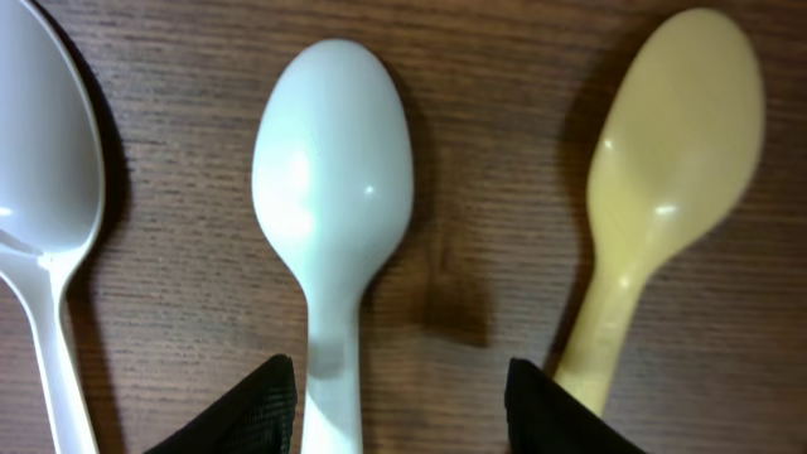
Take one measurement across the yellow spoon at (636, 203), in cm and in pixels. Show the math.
Physical span ≈ 2.6 cm
Edges: (589, 182), (703, 234)
Apparent span = sqrt((703 - 589)^2 + (234 - 182)^2) = 125 px
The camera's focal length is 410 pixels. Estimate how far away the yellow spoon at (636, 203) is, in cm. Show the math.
Distance from the camera = focal length * physical span / apparent span = 410 * 2.6 / 125 = 8.5 cm
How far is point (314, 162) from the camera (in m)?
0.08
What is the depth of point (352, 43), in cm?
8.4
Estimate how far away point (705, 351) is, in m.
0.11
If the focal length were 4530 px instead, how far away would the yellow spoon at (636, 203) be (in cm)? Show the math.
Distance from the camera = focal length * physical span / apparent span = 4530 * 2.6 / 125 = 94.2 cm
